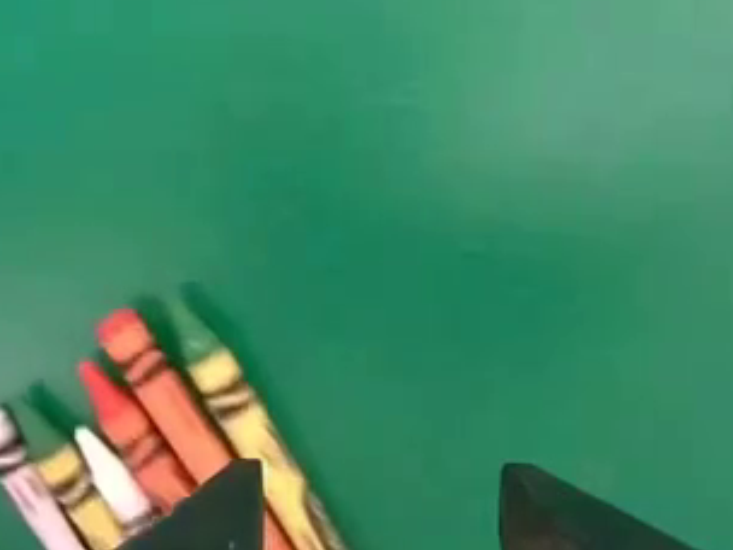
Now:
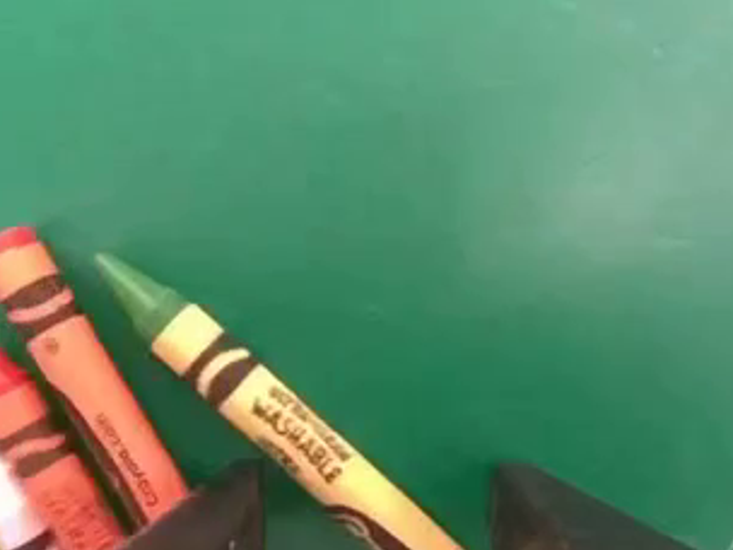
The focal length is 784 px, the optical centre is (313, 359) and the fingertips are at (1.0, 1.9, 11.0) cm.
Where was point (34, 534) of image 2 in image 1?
[145, 510]
